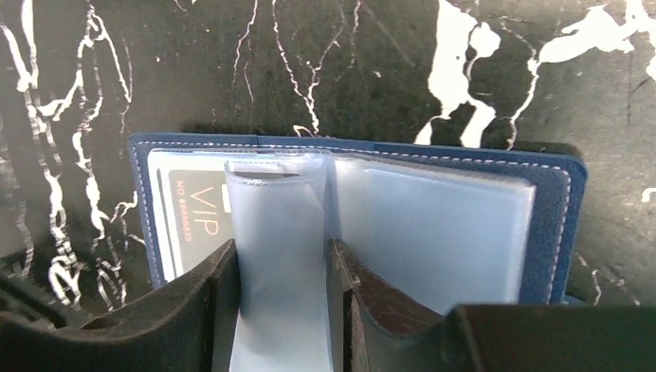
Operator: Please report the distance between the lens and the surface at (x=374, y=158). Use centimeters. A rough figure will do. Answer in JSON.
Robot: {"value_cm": 13}
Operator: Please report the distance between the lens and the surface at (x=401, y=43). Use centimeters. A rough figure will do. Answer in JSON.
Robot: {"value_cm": 12}
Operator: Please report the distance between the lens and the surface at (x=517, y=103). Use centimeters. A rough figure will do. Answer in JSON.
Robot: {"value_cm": 12}
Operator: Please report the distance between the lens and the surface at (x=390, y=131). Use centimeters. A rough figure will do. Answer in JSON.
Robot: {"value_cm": 13}
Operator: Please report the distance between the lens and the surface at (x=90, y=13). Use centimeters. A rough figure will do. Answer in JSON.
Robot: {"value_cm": 17}
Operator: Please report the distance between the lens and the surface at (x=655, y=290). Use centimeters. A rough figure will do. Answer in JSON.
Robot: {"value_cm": 12}
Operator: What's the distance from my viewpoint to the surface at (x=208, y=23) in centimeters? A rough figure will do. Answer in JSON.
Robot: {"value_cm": 15}
